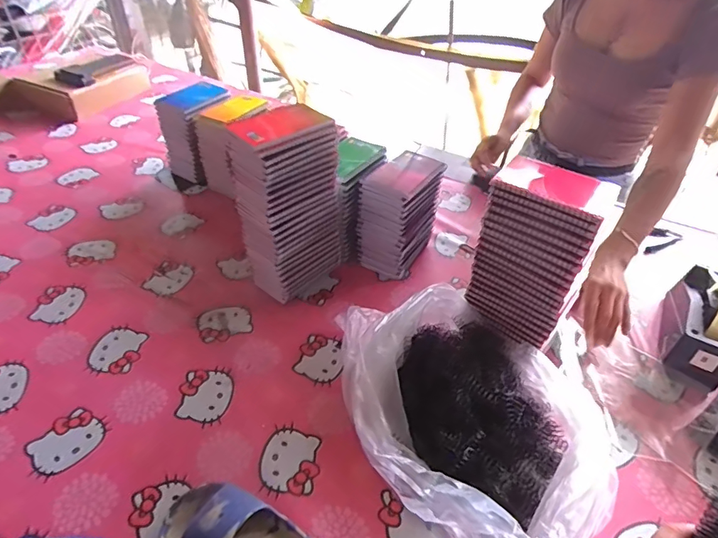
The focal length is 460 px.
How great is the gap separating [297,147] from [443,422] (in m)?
0.401

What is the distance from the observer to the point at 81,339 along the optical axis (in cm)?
69.3

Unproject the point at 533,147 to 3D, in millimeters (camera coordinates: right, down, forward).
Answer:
(462, -322, 1191)

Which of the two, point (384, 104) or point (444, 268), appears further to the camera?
point (384, 104)

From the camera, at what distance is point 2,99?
3.952ft

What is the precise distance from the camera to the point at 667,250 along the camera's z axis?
911mm

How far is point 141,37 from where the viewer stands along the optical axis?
1780mm

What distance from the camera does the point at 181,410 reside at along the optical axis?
2.011 feet

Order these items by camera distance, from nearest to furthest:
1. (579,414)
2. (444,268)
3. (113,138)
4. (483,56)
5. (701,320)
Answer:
1. (579,414)
2. (701,320)
3. (444,268)
4. (113,138)
5. (483,56)

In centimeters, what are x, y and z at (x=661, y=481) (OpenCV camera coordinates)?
(37.9, 26.5, 55.6)

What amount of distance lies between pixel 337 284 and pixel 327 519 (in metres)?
0.388

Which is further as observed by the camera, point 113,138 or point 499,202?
point 113,138

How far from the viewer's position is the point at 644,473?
56.2 centimetres

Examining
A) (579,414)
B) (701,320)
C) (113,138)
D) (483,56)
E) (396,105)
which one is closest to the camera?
(579,414)

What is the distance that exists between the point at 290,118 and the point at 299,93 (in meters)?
1.560

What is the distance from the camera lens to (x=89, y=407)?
2.006 ft

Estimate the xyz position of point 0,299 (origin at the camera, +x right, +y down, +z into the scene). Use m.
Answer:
(-0.576, 0.049, 0.761)

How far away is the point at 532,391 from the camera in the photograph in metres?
0.619

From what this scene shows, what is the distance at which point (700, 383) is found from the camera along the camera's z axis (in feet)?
2.138

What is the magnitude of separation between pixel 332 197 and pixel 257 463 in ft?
1.299

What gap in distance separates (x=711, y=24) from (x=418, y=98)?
1049 mm

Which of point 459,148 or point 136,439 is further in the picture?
point 459,148

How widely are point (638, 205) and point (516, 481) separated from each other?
1.667 ft
